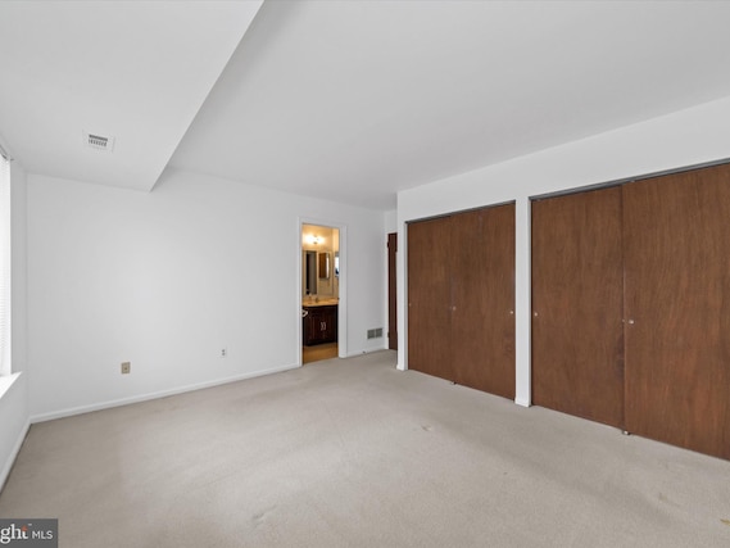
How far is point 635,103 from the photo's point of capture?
7.61 ft

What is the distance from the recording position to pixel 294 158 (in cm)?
348

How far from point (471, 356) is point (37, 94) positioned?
4.07 meters

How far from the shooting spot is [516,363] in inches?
135

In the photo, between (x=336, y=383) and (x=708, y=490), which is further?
(x=336, y=383)

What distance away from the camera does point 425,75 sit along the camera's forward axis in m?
2.02

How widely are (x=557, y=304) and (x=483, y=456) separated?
5.25ft

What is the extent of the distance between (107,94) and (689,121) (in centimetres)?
377

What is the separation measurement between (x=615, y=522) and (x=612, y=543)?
18cm

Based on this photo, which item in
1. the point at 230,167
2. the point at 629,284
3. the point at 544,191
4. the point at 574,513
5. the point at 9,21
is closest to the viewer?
the point at 9,21

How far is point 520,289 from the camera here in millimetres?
3387

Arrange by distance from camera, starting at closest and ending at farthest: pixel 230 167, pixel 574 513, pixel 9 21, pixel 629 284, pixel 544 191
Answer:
pixel 9 21, pixel 574 513, pixel 629 284, pixel 544 191, pixel 230 167

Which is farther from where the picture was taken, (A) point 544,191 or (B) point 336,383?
(B) point 336,383

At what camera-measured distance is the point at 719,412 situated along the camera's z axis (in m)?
2.26

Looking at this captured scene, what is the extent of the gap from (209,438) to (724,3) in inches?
161

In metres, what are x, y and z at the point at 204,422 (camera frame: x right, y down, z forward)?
(-1.43, 1.33, 3.09)

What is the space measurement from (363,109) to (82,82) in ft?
5.18

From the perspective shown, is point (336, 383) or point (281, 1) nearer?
point (281, 1)

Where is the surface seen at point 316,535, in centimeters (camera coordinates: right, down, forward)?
(-24, 132, 171)

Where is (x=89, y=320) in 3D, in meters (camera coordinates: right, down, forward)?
(-2.70, 0.45, 3.44)

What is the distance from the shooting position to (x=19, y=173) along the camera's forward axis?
297 centimetres

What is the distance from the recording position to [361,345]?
565cm

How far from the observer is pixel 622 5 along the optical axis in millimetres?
1481
